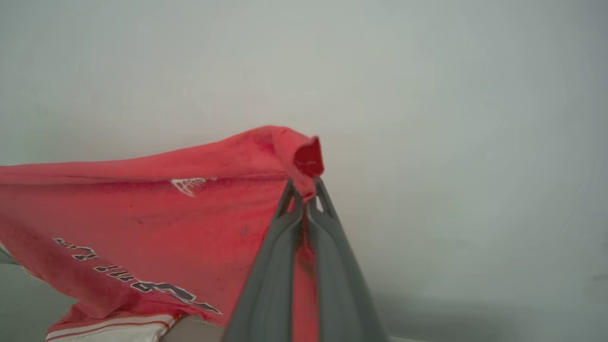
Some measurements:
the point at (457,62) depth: 18.7 cm
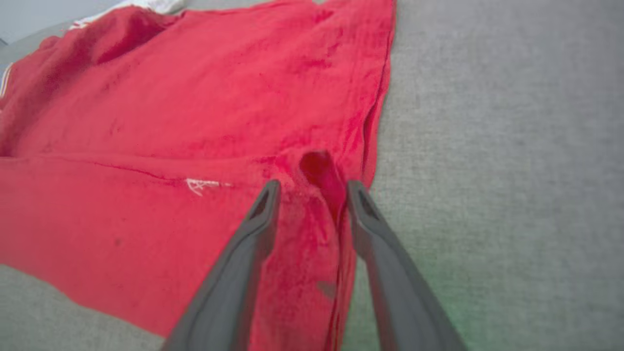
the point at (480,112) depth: 11.9 cm
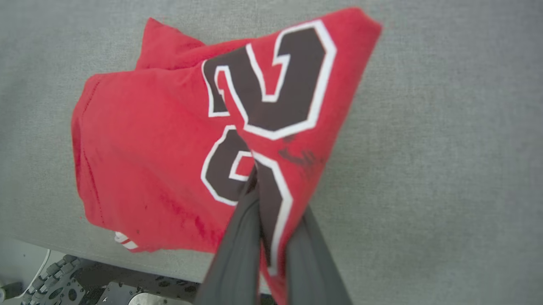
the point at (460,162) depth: 14.8 cm
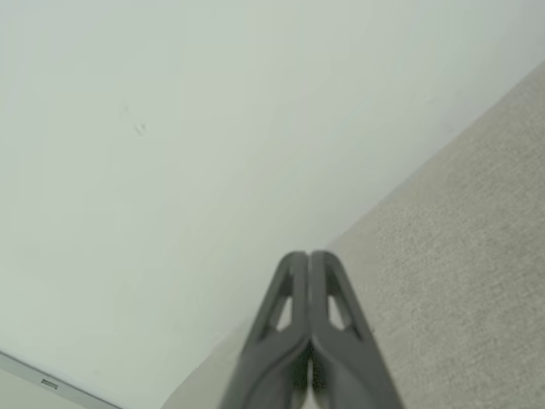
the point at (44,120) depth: 71.5 cm
